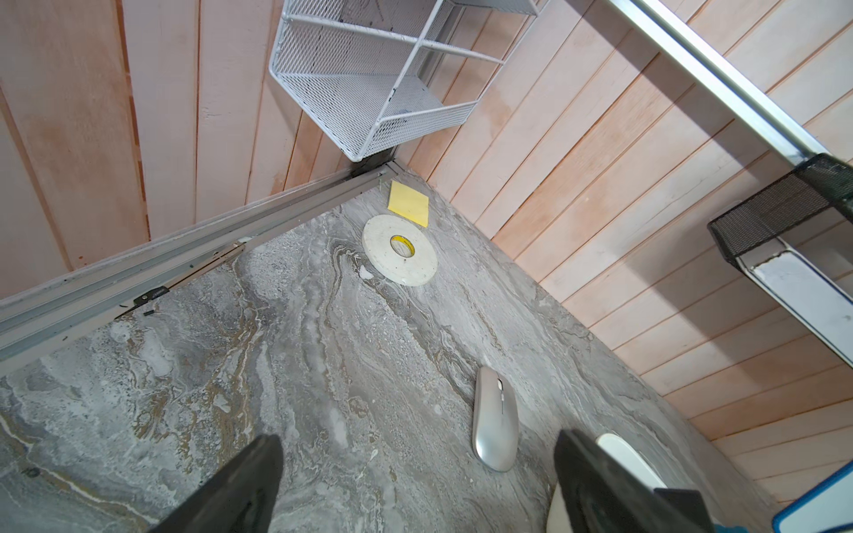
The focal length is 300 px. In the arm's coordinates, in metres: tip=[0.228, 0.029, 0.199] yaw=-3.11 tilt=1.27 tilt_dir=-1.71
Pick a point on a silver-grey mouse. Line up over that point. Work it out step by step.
Silver-grey mouse: at (496, 409)
Where the gripper would land: (291, 516)
Gap right in the picture ≈ 0.189 m
Gap up in the picture ≈ 0.095 m
Picture right, in the arm's axes = (cos(yaw), sin(yaw)) = (cos(-3.11), sin(-3.11)) = (-1.000, -0.032)
Picture up, in the arm's axes = (-sin(yaw), cos(yaw)) = (0.032, -1.000)
Move = gap right * picture right + gap up * picture up = 0.189 * (-1.000, -0.032) + 0.095 * (0.032, -1.000) = (-0.186, -0.101) m
New position = tip + move = (0.228, 0.029) + (-0.186, -0.101) = (0.042, -0.072) m
Length of the move = sqrt((-0.186)^2 + (-0.101)^2) = 0.212 m
Lined up before moving (within 0.02 m)? 0.212 >= 0.02, so no
